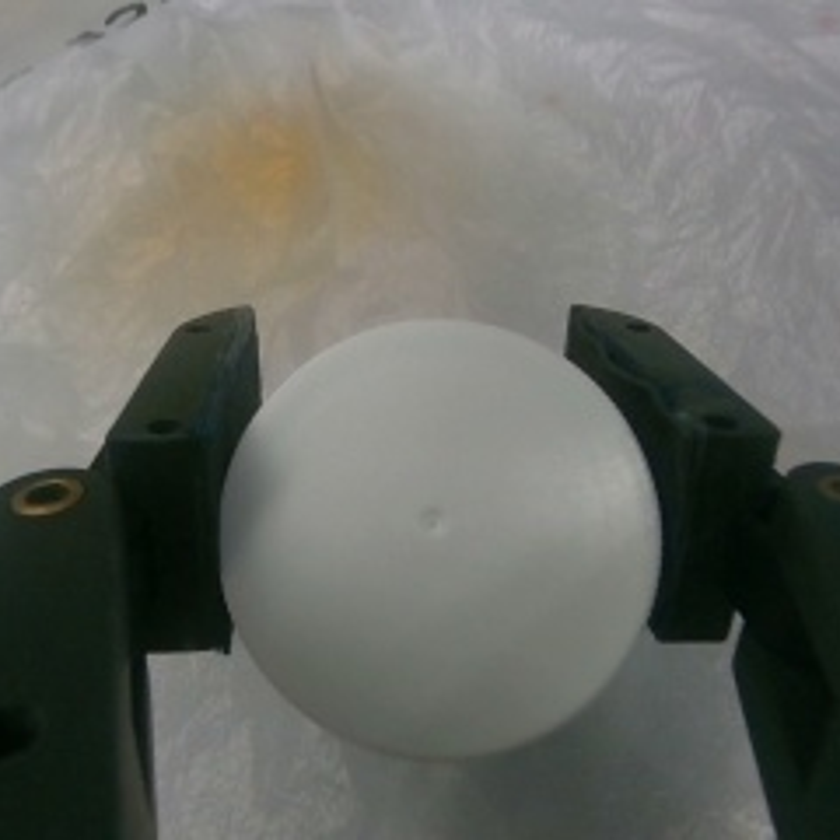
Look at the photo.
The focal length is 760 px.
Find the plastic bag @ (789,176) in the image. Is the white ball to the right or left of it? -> Left
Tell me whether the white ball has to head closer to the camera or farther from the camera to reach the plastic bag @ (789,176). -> Farther
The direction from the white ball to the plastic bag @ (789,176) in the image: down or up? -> Up
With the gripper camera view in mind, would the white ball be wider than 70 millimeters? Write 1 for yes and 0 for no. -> 0
